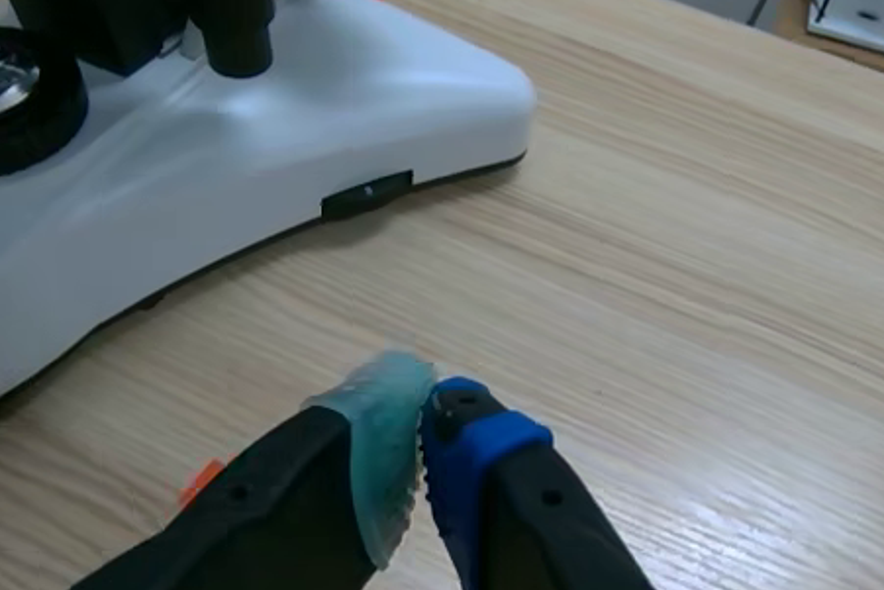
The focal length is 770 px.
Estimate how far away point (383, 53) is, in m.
0.320
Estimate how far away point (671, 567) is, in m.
0.266
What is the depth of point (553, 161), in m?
0.371
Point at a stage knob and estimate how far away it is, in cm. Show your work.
Location: (240, 10)
Edges: (192, 8), (272, 2)
Span in pixels = √((272 − 192)² + (8 − 2)²) = 80 px
Real span ≈ 2.5 cm
Depth = focal length × real span ÷ span in pixels = 770 × 2.5 ÷ 80 = 24.1 cm
